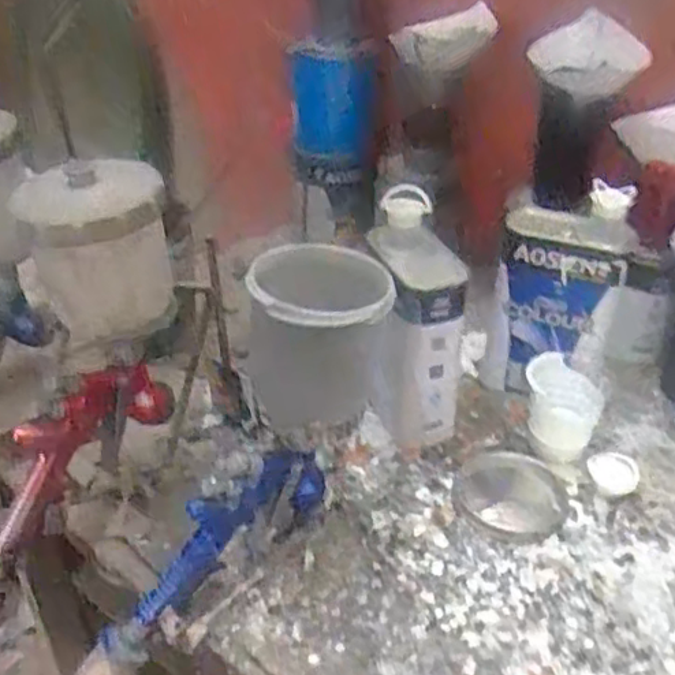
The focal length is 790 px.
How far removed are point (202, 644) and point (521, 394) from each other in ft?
1.315

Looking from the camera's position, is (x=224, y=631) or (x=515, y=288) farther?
(x=515, y=288)

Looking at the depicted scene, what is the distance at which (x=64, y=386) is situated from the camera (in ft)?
1.973

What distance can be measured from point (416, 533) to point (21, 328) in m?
0.407

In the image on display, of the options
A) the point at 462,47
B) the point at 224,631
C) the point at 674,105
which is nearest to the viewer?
the point at 224,631

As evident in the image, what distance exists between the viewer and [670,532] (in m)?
0.663

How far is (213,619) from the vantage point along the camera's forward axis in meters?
0.600

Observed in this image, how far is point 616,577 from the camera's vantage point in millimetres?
623

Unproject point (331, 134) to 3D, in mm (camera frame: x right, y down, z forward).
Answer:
(-8, -273, 1056)

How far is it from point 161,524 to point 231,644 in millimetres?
131

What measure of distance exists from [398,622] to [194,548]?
162mm

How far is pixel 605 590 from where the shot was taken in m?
0.613

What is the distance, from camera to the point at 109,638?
587 millimetres

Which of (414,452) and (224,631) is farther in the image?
(414,452)

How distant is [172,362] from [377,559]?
0.910 feet

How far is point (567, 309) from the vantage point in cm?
74.2

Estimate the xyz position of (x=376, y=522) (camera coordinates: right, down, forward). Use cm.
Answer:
(3.3, 15.5, 66.2)

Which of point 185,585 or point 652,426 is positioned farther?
point 652,426

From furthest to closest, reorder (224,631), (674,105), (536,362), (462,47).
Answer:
(462,47) → (674,105) → (536,362) → (224,631)

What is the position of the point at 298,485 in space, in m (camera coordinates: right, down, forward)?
(-0.030, 0.115, 0.611)

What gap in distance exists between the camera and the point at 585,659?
564 millimetres

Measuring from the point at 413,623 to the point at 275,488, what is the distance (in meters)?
0.145

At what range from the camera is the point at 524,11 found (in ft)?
3.297
